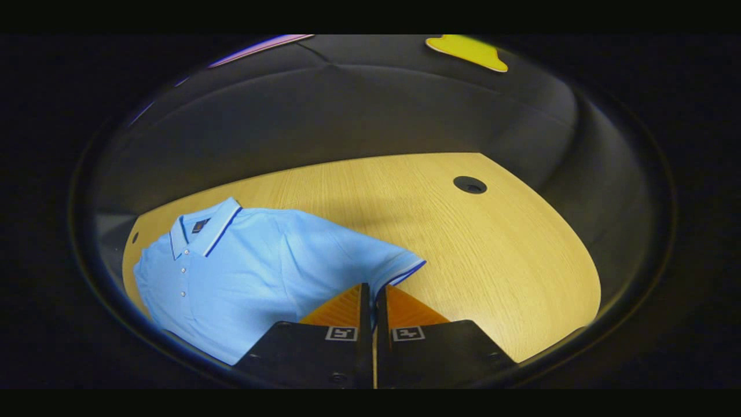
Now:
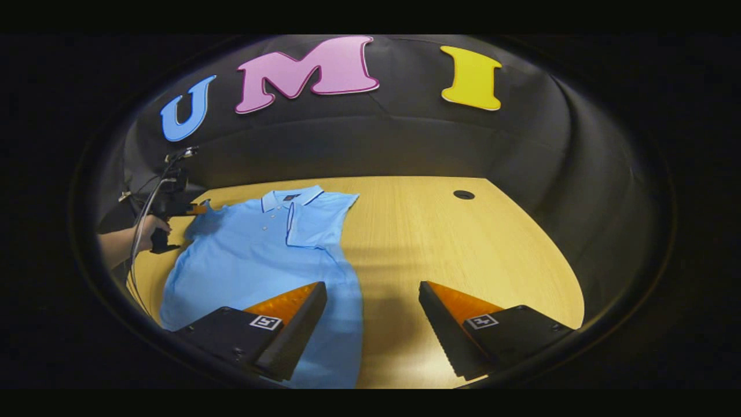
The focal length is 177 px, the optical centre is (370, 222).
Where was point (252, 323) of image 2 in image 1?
on the gripper
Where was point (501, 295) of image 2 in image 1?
[528, 344]
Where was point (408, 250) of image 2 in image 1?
hidden
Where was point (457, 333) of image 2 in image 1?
on the gripper
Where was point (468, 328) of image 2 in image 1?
on the gripper
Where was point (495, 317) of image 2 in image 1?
on the gripper
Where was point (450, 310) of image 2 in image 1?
on the gripper
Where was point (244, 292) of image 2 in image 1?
out of view
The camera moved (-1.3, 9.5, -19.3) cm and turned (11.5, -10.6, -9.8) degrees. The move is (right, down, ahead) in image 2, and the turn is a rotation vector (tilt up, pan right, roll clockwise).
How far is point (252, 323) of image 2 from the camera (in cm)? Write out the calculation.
In image 1: it moves with the camera, so can't triangulate
Depth by eye ≈ 5.8 cm
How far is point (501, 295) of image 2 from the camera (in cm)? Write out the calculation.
In image 1: (528, 344)
Lens distortion: too large to triangulate
Depth by eye ≈ 16.7 cm
